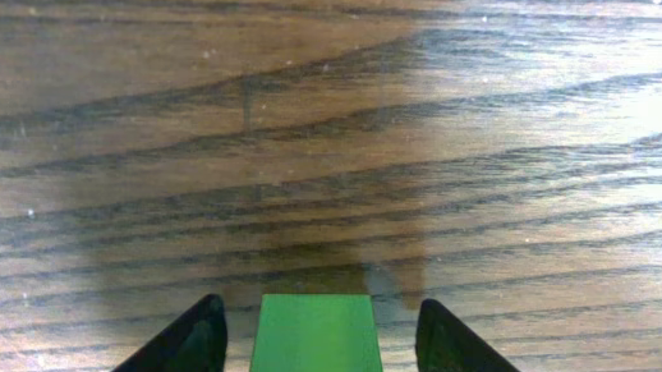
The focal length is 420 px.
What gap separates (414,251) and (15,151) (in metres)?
0.087

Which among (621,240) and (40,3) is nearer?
(40,3)

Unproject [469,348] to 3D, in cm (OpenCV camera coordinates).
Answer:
(2.3, 2.7, 7.0)

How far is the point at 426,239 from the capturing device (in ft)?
0.310

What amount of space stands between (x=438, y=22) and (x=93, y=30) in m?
0.062

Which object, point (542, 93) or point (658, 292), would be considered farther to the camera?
point (658, 292)

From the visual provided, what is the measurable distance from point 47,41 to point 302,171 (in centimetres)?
5.3

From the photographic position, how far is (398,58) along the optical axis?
7.8 centimetres

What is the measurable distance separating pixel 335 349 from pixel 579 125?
0.066m

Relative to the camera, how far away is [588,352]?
110mm

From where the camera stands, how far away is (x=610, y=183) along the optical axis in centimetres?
9.0

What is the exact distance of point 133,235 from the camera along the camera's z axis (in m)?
0.092

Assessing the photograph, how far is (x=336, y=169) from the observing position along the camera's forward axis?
0.087 metres

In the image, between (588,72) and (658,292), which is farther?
(658,292)

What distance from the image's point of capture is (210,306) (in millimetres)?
83

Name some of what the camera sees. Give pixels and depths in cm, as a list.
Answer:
- green cube [315,357]: 7.9 cm

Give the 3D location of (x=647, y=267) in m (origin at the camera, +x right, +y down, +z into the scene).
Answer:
(0.074, 0.019, 0.100)

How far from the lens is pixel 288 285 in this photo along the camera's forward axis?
0.324 feet
